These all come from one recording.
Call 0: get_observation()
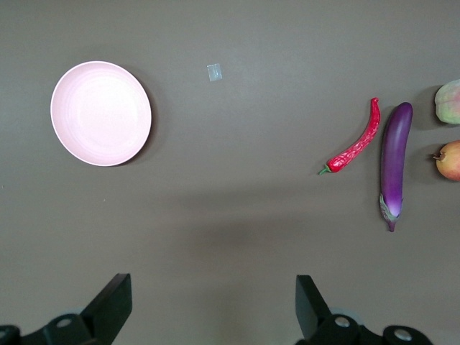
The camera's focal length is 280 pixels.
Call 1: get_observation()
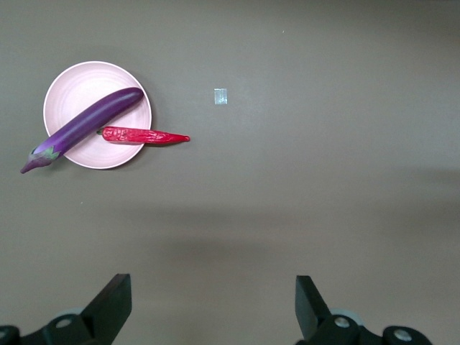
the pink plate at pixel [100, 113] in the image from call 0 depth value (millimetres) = 552
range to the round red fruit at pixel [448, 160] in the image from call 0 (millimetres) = 499
